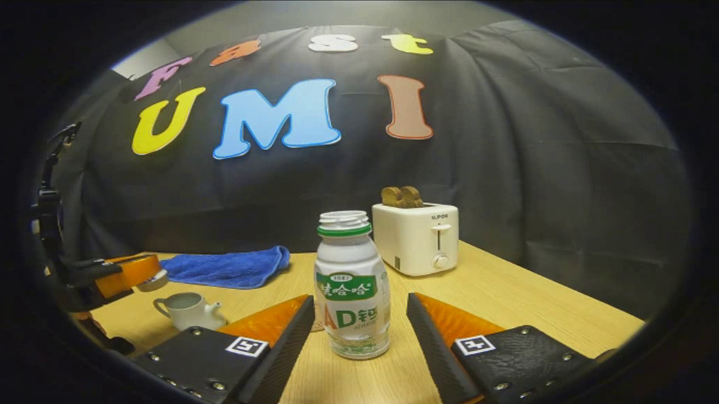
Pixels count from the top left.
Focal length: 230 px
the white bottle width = 5.7 cm
